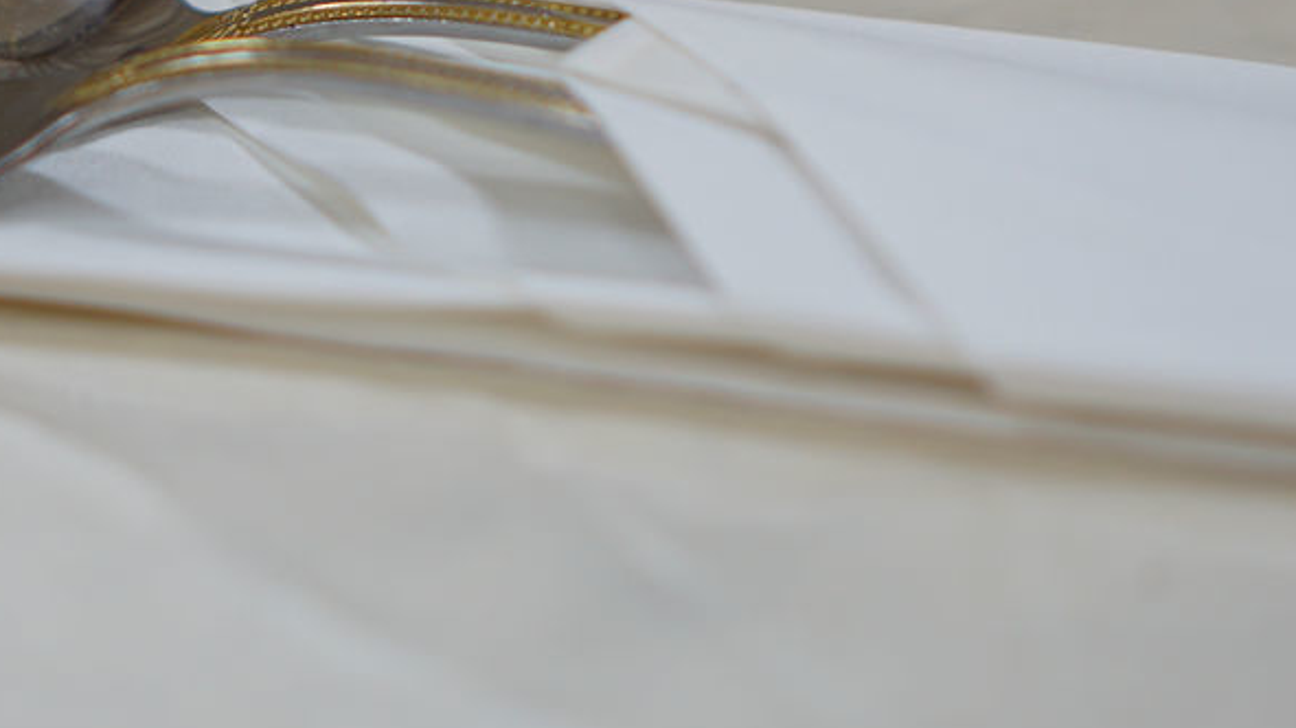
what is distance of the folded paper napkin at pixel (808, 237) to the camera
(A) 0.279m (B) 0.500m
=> (A) 0.279m
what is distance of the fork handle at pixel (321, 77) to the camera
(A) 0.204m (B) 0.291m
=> (B) 0.291m
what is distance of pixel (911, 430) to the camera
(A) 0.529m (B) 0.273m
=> (B) 0.273m
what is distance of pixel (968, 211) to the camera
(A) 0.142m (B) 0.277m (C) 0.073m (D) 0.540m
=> (B) 0.277m
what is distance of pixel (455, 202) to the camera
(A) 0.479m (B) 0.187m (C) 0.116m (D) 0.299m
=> (D) 0.299m
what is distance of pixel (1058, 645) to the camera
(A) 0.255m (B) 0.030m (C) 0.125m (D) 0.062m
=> (A) 0.255m
